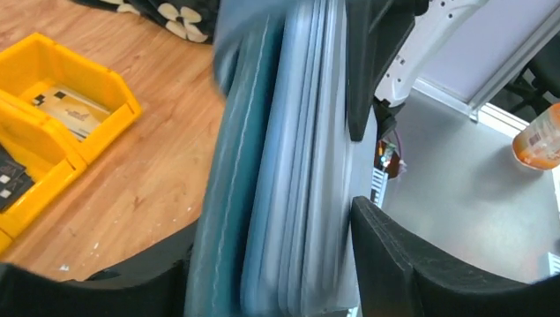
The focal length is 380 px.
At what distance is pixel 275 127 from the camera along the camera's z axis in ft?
0.351

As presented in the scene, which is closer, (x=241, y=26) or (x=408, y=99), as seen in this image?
(x=241, y=26)

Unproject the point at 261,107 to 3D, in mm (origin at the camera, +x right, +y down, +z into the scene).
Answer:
(-5, -15, 109)

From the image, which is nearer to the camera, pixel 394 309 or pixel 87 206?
pixel 394 309

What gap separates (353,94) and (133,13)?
0.746 meters

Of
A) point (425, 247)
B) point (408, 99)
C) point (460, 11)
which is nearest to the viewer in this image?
point (425, 247)

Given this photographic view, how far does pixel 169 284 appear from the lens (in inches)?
2.80

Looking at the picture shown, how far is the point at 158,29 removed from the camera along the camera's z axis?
74.6 cm

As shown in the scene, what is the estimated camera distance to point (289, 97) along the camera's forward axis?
109 millimetres

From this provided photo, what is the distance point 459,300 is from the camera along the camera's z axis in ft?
0.160

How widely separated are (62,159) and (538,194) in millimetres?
875

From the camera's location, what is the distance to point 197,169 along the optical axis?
59.2cm

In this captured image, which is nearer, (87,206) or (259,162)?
(259,162)

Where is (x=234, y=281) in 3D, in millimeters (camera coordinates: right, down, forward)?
(-11, 31, 96)

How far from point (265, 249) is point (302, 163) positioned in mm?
26

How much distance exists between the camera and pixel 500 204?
729 mm

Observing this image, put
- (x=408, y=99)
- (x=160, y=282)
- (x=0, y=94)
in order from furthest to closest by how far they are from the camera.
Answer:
(x=408, y=99) → (x=0, y=94) → (x=160, y=282)

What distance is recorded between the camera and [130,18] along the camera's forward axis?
0.742 metres

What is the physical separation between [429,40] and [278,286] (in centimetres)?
47.7

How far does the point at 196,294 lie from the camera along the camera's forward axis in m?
0.086

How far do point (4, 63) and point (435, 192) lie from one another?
2.344ft

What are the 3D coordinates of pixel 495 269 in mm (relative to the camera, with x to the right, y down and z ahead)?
(368, 190, 636)

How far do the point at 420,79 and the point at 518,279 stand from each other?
0.470 metres
